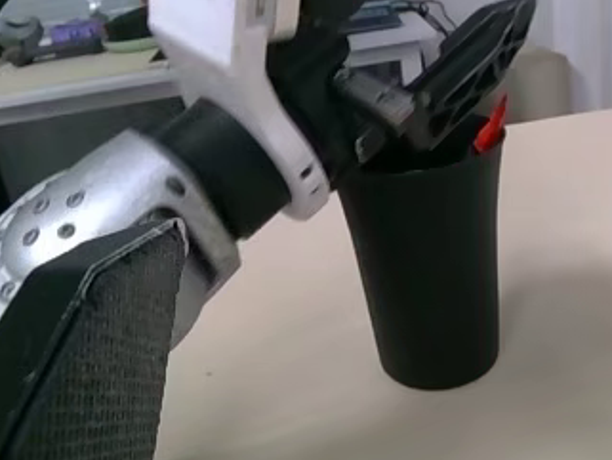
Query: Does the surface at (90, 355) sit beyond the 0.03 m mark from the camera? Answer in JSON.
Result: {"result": true}
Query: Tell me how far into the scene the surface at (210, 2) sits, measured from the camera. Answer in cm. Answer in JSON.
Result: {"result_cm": 21.3}
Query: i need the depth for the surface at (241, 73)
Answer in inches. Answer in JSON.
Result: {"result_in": 8.7}
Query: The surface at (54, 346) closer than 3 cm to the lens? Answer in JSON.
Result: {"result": false}
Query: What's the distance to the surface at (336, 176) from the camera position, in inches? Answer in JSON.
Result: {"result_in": 10.4}
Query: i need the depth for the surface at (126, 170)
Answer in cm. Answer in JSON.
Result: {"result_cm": 23.4}
